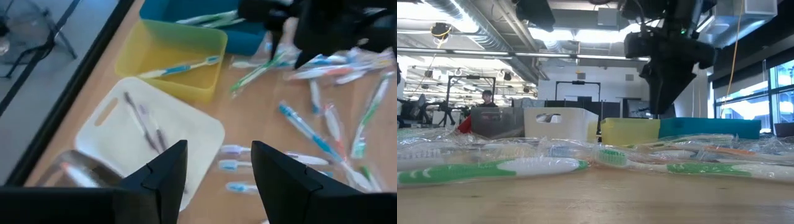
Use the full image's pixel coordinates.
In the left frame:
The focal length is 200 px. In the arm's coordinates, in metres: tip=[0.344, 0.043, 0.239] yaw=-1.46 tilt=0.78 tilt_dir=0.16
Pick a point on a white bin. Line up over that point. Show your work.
White bin: pixel (134, 140)
Where the gripper would land: (214, 187)
Error right in the picture ≈ -0.144 m
Error up in the picture ≈ 0.080 m
Picture right, in the arm's axes = (cos(yaw), sin(yaw)) = (cos(-1.46), sin(-1.46)) = (0.111, -0.994)
Picture up, in the arm's axes = (-sin(yaw), cos(yaw)) = (0.994, 0.111)
Move = error right × picture right + error up × picture up = -0.144 × (0.111, -0.994) + 0.080 × (0.994, 0.111) = (0.064, 0.152) m
Goal = tip + move = (0.344, 0.043) + (0.064, 0.152) = (0.408, 0.195) m
Length of the move = √(0.064² + 0.152²) = 0.165 m
Lined up to begin with (within 0.02 m)? 0.165 ≥ 0.02, so no
